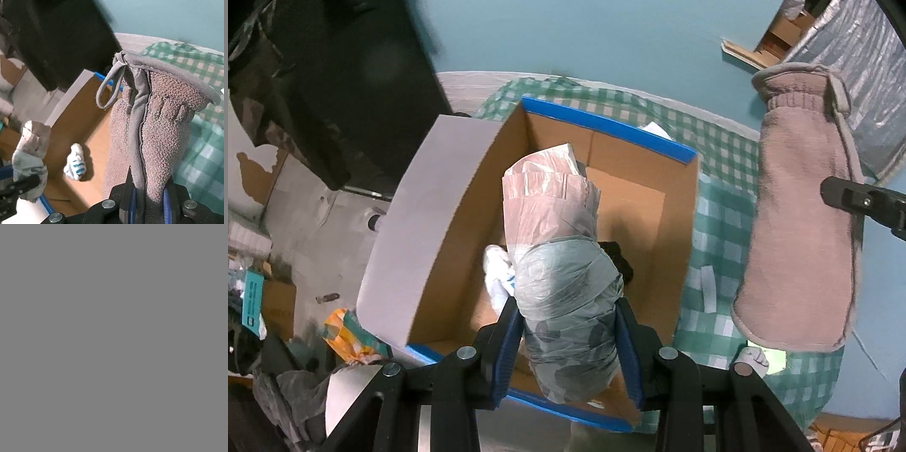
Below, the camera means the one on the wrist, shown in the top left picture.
Verify: the surface at (212, 52) has smaller depth from the camera than the fleece mitten at (152, 143). Write 1 for yes and 0 for no. -> 0
What is the true 3D distance from the fleece mitten at (152, 143) to the surface at (10, 81)? Give it in centimetres. -> 304.5 centimeters
I need to know: is the surface at (205, 192) over 20 centimeters from the camera? Write 1 for yes and 0 for no. -> 1
Estimate the distance from the camera to the surface at (10, 81). Give it in centimetres. -> 251.7 centimeters
From this vantage point, how far off is the surface at (72, 106)? Give it in centimetres. -> 40.5 centimeters
For this image, determine the depth of the surface at (134, 207). Give it in centimetres. -> 8.0 centimeters
